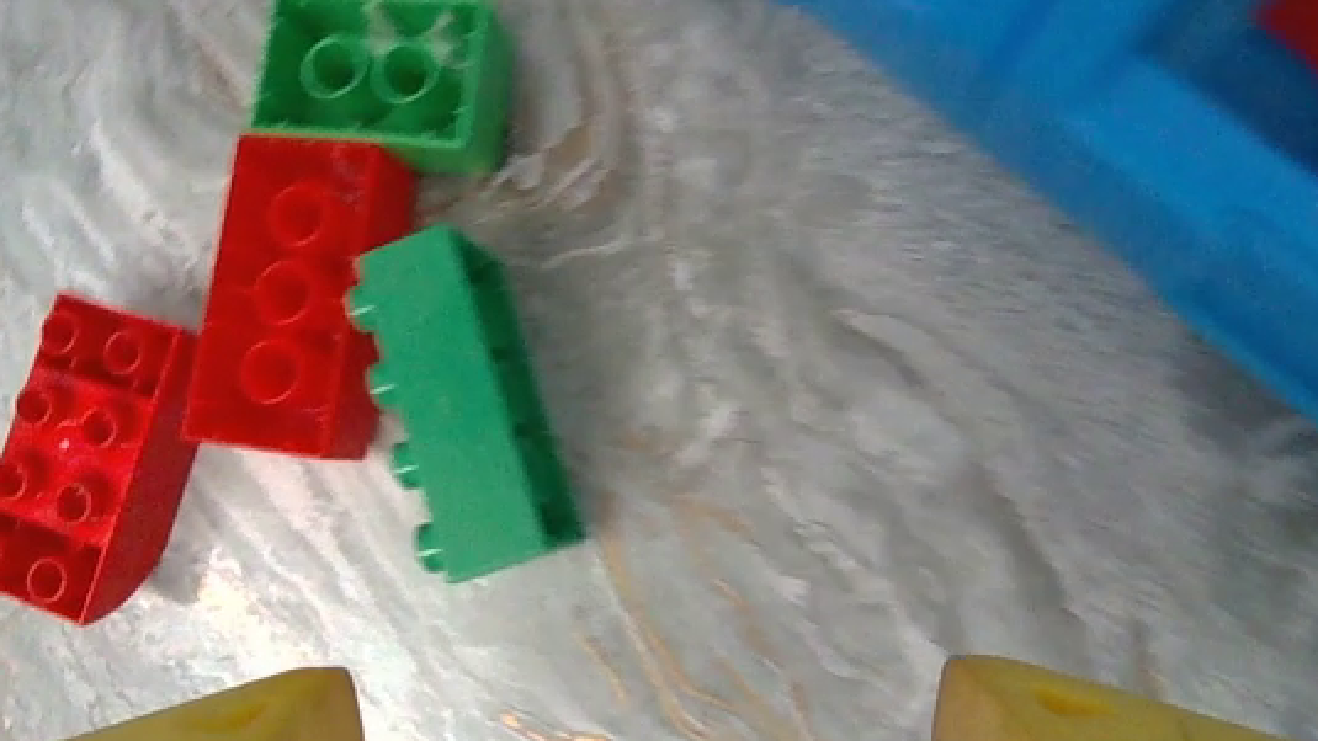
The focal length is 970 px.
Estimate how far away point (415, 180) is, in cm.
21.1
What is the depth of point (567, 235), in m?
0.207
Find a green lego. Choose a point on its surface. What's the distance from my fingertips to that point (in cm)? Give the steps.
Where the fingertips would meet: pixel (649, 709), depth ≈ 9.3 cm
Green lego: pixel (402, 72), depth ≈ 19.9 cm
Forward = object depth - fingertip depth = 19.9 - 9.3 = 10.6 cm
Right of the fingertips ≈ -5.0 cm
Down from the fingertips ≈ -9.2 cm
Total distance = √(forward² + right² + down²) = √(10.6² + (-5.0)² + (-9.2)²) = 14.9 cm
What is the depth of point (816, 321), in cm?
19.6
